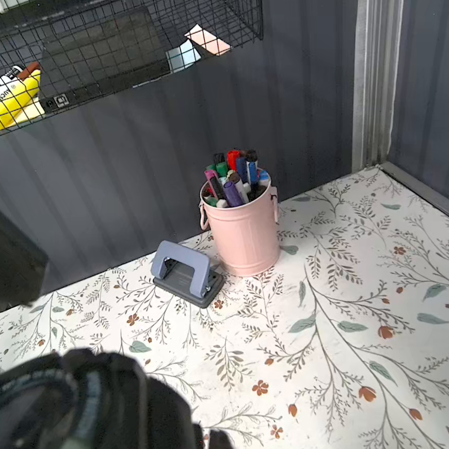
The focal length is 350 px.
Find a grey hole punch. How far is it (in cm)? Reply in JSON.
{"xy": [185, 275], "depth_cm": 51.1}
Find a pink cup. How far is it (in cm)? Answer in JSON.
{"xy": [243, 226], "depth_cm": 44.5}
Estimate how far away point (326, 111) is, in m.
0.606
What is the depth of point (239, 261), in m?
0.482
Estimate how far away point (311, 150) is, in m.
0.640
